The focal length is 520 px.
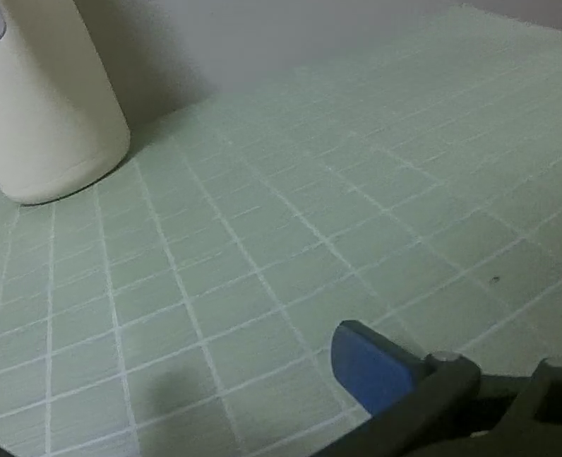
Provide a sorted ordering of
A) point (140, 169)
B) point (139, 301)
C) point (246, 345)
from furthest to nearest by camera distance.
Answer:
point (140, 169) → point (139, 301) → point (246, 345)

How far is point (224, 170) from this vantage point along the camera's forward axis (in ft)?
1.209

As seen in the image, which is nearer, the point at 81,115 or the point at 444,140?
the point at 444,140

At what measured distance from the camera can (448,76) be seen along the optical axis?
1.348 ft

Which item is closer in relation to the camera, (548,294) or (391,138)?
(548,294)

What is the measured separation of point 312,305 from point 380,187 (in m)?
0.098

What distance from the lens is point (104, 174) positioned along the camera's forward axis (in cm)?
41.8

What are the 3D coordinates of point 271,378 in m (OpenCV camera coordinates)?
(-0.002, 0.057, 0.195)

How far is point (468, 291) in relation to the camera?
206 millimetres

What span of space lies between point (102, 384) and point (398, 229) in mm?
156

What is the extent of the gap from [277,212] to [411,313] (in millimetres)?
119

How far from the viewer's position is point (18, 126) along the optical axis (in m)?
0.367

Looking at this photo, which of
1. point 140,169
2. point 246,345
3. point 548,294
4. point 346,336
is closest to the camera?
point 346,336

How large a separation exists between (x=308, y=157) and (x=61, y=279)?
0.178 m

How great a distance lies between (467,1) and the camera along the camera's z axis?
23.68 inches

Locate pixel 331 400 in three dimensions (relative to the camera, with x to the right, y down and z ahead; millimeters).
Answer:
(19, 60, 179)

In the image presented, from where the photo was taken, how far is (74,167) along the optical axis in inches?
15.65

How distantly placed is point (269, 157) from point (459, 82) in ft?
0.549

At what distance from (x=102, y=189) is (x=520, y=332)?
1.076 ft

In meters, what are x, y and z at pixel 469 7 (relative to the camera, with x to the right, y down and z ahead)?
(0.251, -0.269, 0.598)

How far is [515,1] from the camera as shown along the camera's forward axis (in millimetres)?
626

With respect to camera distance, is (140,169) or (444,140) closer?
(444,140)

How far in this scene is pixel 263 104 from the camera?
46.6 cm
